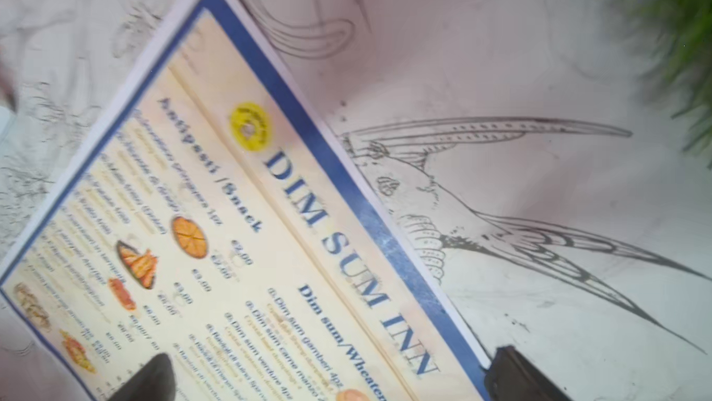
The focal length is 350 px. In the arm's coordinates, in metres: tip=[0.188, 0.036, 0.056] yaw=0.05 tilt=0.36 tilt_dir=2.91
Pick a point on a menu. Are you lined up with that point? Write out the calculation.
Menu: at (212, 246)
Spot straight below the gripper: (379, 266)
Gap right in the image ≈ -0.081 m
Gap up in the image ≈ -0.009 m (as if seen from straight overhead; perspective puts the point's pixel above the landing spot)
Image right, in the arm's axes = (cos(yaw), sin(yaw)) = (cos(0.05), sin(0.05)) = (0.999, 0.050)
Image up, in the arm's axes = (-sin(yaw), cos(yaw)) = (-0.050, 0.999)
Move = gap right × image right + gap up × image up = -0.081 × (0.999, 0.050) + (-0.009) × (-0.050, 0.999) = (-0.080, -0.013) m
Goal = tip + move = (0.188, 0.036) + (-0.080, -0.013) = (0.108, 0.023) m
Distance to move = √((-0.080)² + (-0.013)²) = 0.081 m
Lined up (within 0.02 m)? 0.081 ≥ 0.02, so no
